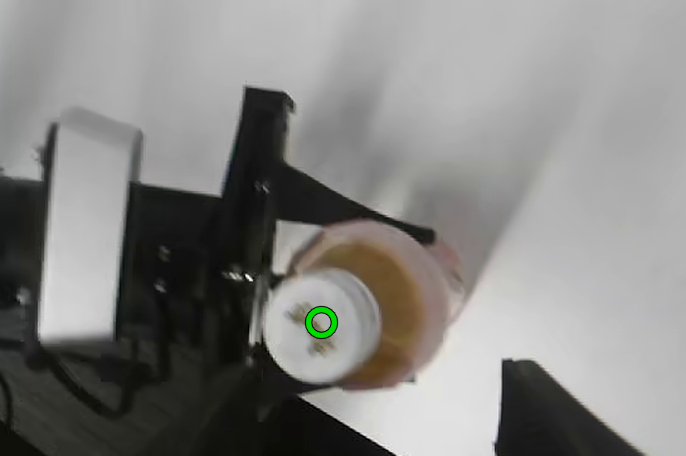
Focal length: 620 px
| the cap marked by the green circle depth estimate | 16.3 cm. |
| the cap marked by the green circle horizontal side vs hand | Left. |
